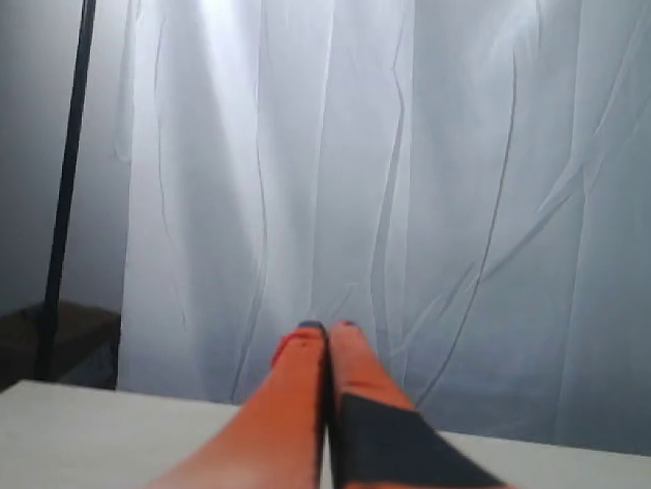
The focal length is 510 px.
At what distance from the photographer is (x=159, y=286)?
2.721 ft

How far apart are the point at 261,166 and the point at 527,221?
42.6cm

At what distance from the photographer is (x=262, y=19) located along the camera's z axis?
76.8 cm

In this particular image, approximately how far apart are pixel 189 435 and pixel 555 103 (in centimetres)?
69.3

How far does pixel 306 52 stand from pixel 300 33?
29 mm

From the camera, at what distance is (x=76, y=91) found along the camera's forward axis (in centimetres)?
78.1

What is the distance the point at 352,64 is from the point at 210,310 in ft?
1.477

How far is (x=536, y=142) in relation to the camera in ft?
2.563

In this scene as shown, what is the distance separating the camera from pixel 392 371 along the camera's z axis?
2.775 ft

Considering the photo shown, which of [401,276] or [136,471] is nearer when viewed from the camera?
[136,471]

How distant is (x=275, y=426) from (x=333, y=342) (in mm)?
31

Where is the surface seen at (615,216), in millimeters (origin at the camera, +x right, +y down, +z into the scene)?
(446, -44, 791)

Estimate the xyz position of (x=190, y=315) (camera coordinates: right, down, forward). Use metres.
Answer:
(-0.219, 0.115, 0.835)

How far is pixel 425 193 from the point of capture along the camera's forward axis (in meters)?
0.800

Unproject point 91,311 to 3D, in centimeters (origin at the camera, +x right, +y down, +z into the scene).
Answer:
(-46.0, 13.0, 101.5)

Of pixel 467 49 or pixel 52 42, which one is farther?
pixel 52 42

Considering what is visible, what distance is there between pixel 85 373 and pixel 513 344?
0.752m

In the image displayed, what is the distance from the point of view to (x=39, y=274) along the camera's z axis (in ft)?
3.168

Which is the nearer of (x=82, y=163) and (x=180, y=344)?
(x=180, y=344)

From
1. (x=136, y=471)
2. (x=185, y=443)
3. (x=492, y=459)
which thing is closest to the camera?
(x=136, y=471)

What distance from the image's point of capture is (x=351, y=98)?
78.2cm

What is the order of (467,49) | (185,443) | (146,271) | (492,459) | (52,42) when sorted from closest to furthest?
(185,443)
(492,459)
(467,49)
(146,271)
(52,42)

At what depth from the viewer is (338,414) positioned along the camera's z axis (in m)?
0.090
